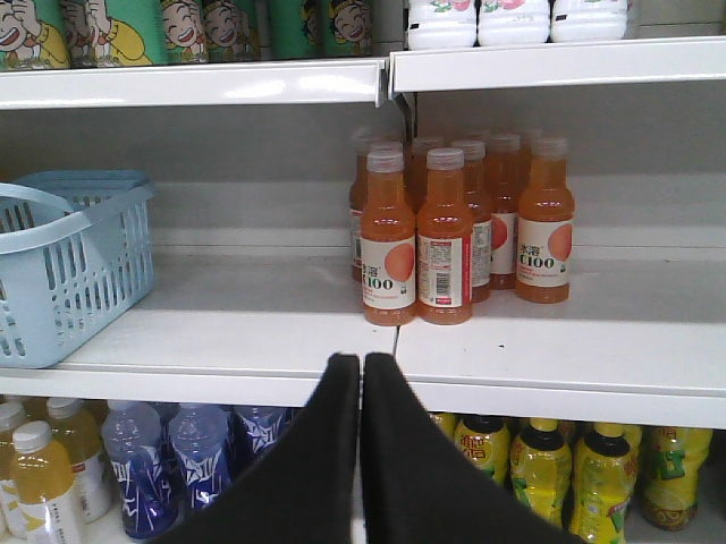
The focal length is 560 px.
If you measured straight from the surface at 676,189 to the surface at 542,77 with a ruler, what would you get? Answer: 46.0 centimeters.
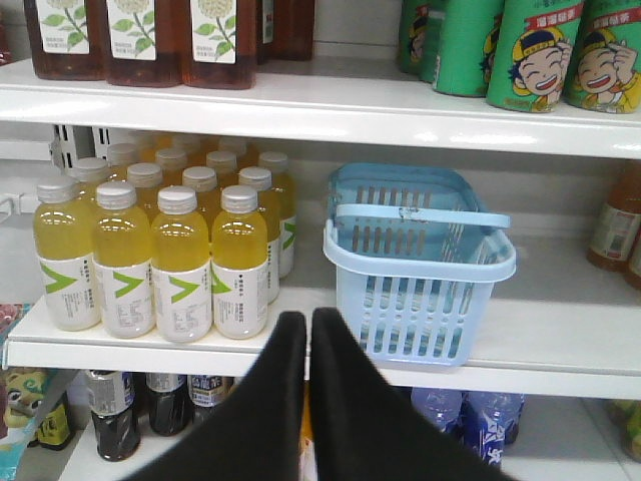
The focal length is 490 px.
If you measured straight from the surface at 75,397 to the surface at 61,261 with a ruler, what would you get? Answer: 66.6 centimeters.
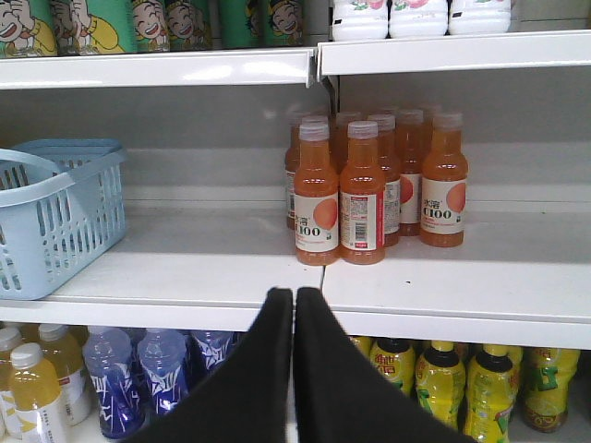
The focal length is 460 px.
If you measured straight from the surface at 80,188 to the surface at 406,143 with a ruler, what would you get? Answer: 47.2 centimeters.
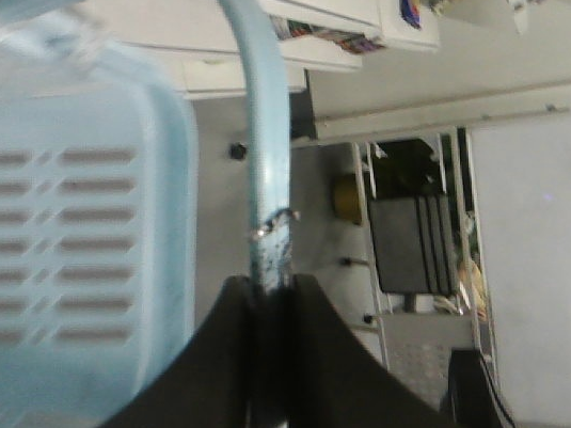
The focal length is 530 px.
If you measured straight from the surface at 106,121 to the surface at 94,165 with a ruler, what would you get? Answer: 2.7 centimeters.
